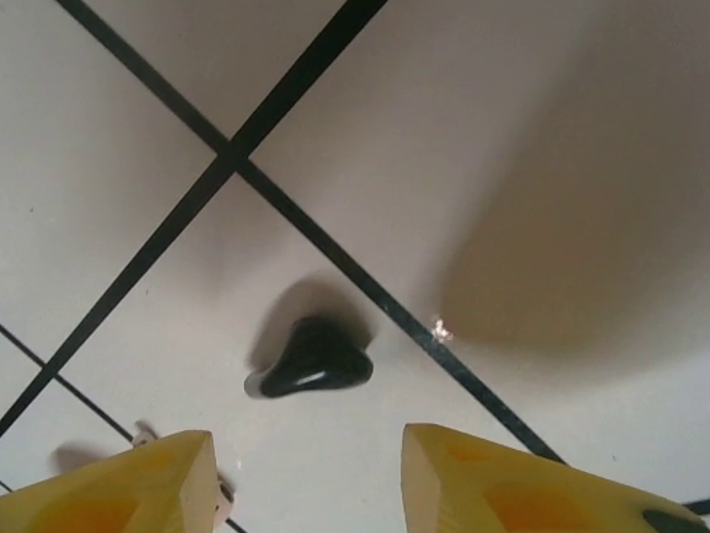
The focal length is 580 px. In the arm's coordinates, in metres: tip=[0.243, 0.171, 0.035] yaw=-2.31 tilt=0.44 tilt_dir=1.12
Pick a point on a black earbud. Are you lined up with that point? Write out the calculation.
Black earbud: pixel (311, 357)
Where the gripper would land: (339, 393)
Gap right in the picture ≈ -0.006 m
Gap up in the picture ≈ 0.007 m
Picture right, in the arm's axes = (cos(yaw), sin(yaw)) = (cos(-2.31), sin(-2.31)) = (-0.674, -0.739)
Picture up, in the arm's axes = (-sin(yaw), cos(yaw)) = (0.739, -0.674)
Move = gap right × picture right + gap up × picture up = -0.006 × (-0.674, -0.739) + 0.007 × (0.739, -0.674) = (0.009, 0.000) m
Goal = tip + move = (0.243, 0.171) + (0.009, 0.000) = (0.252, 0.171) m
Length of the move = √(0.009² + 0.000²) = 0.009 m
Lined up (within 0.02 m)? 0.009 < 0.02, so yes
